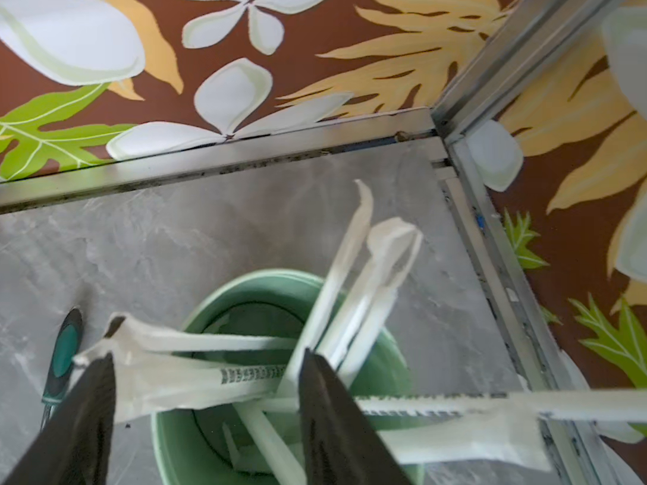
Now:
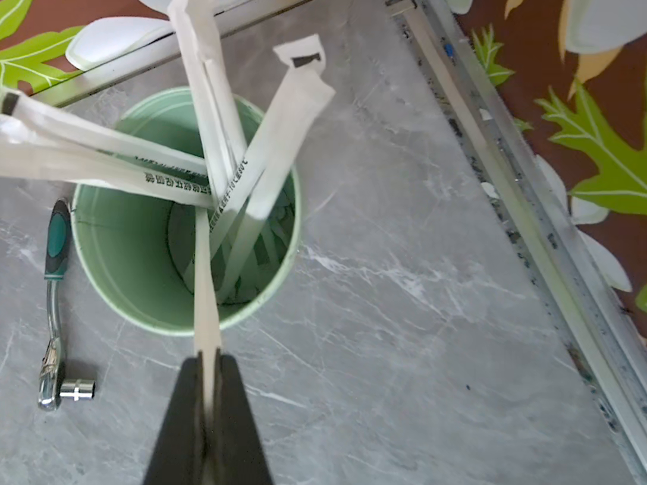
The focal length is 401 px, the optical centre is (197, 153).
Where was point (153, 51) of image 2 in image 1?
[194, 157]
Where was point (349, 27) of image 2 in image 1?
[397, 185]
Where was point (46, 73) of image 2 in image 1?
[80, 157]
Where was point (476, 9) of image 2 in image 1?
[514, 192]
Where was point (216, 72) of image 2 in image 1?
[366, 294]
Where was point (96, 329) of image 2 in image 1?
hidden
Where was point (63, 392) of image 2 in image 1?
out of view
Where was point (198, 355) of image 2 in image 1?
moved
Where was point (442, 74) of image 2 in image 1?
[482, 252]
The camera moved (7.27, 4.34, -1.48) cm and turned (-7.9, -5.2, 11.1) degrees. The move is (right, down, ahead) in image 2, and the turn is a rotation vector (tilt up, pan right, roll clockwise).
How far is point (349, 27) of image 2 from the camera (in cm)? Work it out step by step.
In image 1: (397, 185)
Lens distortion: small, but non-square pixels can throw off triangulation
Depth ~ 34.8 cm
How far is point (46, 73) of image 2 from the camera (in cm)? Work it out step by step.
In image 1: (80, 157)
Lens distortion: small
Without the rotation = (80, 157) rotated by (7.9, 5.2, -11.1) degrees = (116, 121)
Parallax in x = 116 - 46 = 70 px
Pixels from centre = 116 - 197 = -81 px
Depth = (focal length * move right - pixels from centre * move ahead) / parallax = (401 * 7.27 - (-81) * (-1.48)) / 70 = (2915.27 - 119.88) / 70 = 2795.39 / 70 = 39.9 cm
